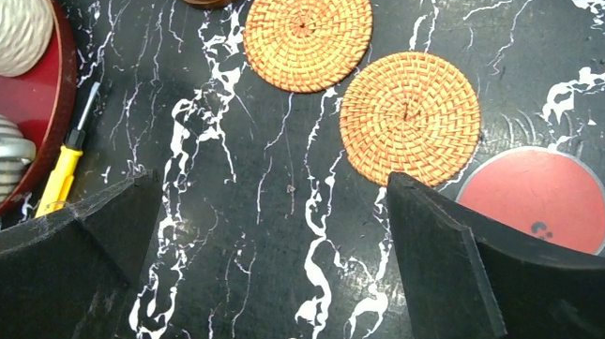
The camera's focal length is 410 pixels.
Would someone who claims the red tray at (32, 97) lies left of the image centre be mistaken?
no
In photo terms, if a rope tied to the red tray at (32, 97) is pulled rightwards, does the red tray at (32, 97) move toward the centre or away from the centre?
toward the centre
